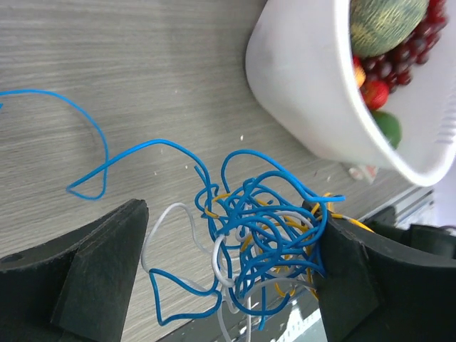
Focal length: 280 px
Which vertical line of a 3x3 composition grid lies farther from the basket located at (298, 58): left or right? left
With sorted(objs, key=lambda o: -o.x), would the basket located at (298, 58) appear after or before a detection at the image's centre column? before
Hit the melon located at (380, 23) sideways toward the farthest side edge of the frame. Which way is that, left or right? left
